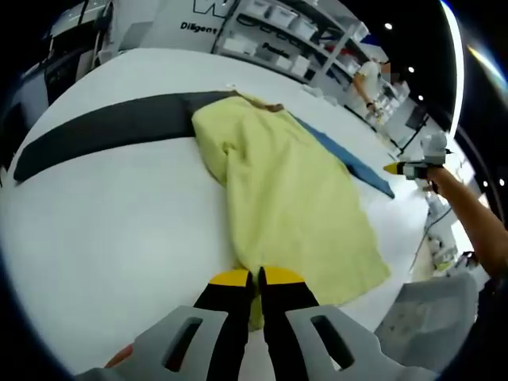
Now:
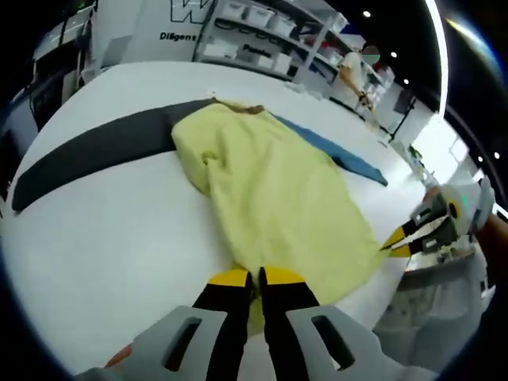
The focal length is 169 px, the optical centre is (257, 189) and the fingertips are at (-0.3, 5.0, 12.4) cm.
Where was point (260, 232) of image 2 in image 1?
[269, 231]
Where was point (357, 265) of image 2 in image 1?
[359, 273]
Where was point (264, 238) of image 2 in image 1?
[271, 237]
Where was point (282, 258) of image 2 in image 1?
[286, 259]
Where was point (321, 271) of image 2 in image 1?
[324, 275]
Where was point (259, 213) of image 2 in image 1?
[270, 210]
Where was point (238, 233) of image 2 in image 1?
[246, 230]
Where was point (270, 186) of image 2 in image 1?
[285, 185]
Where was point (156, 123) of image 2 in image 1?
[176, 108]
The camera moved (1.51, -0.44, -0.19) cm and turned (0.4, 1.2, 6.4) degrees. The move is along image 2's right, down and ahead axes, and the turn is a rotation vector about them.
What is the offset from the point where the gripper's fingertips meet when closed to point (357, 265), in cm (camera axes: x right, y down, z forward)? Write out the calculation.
Match in image 1: (359, 273)
Lens distortion: too large to triangulate
Depth: about 17.4 cm
Right of the camera: about 12.9 cm
Down from the camera: about 9.8 cm
Offset = (right, down, depth) - fingertips = (12.9, 9.8, 17.4) - (-0.3, 5.0, 12.4) = (13.2, 4.8, 5.0) cm
If I closed now, would that point be between the fingertips? no
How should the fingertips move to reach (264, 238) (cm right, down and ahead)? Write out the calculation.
Match in image 1: (271, 237)
Lens distortion: small
Without the rotation = (271, 237) rotated by (-0.4, -1.2, -6.4) degrees = (273, 237)
Disparity in x = 273 - 264 = 9 px, too small to triangulate
Depth: about 14.5 cm
Right of the camera = (x - centre x) * depth / focal length = (264 - 257) * 14.5 / 169 = 0.6 cm
Down from the camera = (y - centre y) * depth / focal length = (238 - 189) * 14.5 / 169 = 4.2 cm
Offset = (right, down, depth) - fingertips = (0.6, 4.2, 14.5) - (-0.3, 5.0, 12.4) = (0.9, -0.8, 2.1) cm
If I closed now, would that point be between the fingertips? no
